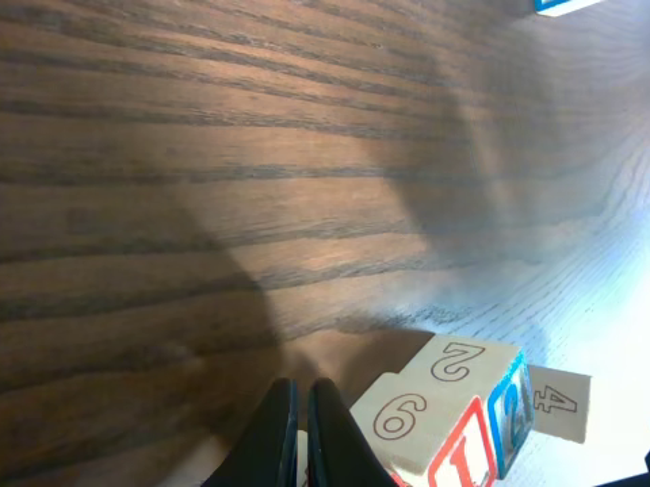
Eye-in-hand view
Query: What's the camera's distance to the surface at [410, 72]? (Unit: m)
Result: 0.152 m, roughly.
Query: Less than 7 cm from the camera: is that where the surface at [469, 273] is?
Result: No.
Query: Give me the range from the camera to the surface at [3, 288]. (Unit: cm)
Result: Maybe 6.7 cm.
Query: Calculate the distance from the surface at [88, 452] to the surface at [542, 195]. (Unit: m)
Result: 0.240 m or so.
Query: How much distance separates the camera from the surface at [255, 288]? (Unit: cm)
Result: Its depth is about 10.3 cm.
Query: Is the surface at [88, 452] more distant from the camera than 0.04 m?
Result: Yes.
